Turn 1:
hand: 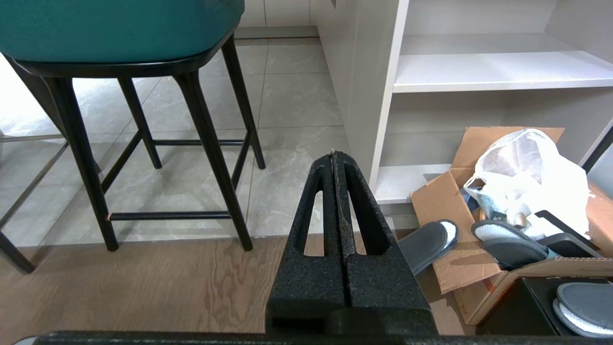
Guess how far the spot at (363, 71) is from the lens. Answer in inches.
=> Looks like 32.5 in.
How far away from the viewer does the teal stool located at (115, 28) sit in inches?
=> I'd say 18.9 in.
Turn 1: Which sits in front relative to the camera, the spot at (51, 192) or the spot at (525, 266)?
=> The spot at (525, 266), I think.
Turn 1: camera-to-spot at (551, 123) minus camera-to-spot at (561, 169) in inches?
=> Around 10.7 in, I think.
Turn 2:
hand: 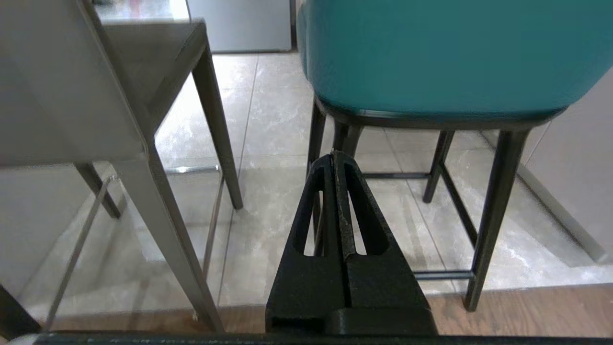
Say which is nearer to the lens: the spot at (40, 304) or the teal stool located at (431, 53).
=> The teal stool located at (431, 53), by the look of it.
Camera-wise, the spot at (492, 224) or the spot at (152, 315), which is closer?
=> The spot at (492, 224) is the nearer one.
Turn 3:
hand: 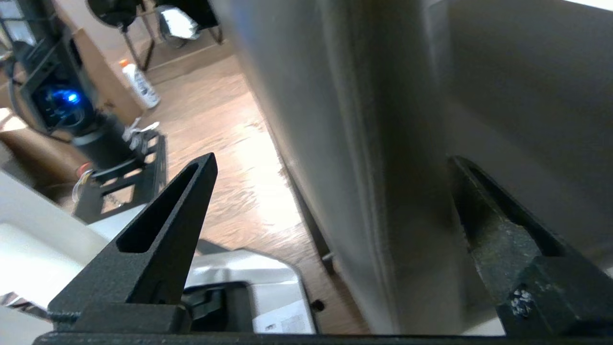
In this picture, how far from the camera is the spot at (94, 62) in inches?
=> 61.4 in, roughly.
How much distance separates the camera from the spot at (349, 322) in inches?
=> 28.6 in.
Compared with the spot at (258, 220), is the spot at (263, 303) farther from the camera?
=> nope
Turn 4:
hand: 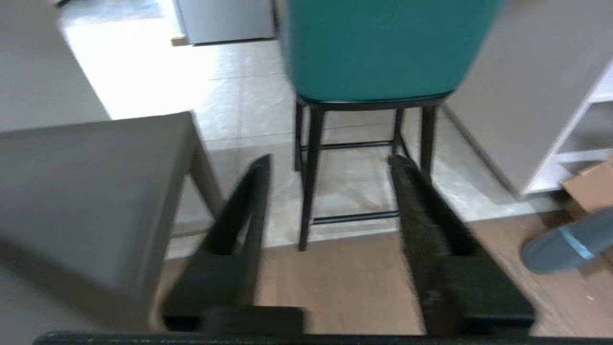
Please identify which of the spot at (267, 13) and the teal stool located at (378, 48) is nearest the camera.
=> Should be the teal stool located at (378, 48).
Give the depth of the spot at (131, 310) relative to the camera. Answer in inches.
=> The camera is 12.2 in from the spot at (131, 310).
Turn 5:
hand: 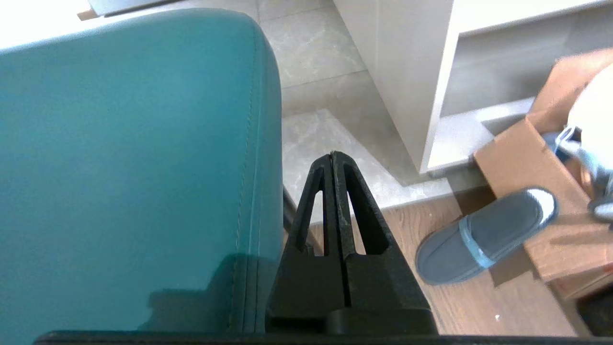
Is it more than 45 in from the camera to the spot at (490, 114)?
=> nope
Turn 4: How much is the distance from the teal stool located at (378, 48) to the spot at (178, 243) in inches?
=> About 34.6 in apart.
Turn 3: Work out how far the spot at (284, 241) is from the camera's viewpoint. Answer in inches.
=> The spot at (284, 241) sits about 36.2 in away.
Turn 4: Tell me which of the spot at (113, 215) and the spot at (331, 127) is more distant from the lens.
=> The spot at (331, 127) is the farther one.
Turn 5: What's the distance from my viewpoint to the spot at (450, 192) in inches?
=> Roughly 31.8 in.
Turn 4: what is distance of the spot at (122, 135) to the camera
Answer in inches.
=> About 20.3 in from the camera.
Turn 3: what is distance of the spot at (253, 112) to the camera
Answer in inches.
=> Approximately 56.2 in.
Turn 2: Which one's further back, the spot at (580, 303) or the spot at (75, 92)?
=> That's the spot at (580, 303).
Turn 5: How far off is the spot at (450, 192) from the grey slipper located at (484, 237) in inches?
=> It's about 9.0 in.
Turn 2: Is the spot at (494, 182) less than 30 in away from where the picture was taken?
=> yep
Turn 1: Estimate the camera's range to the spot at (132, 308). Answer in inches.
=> About 29.9 in.
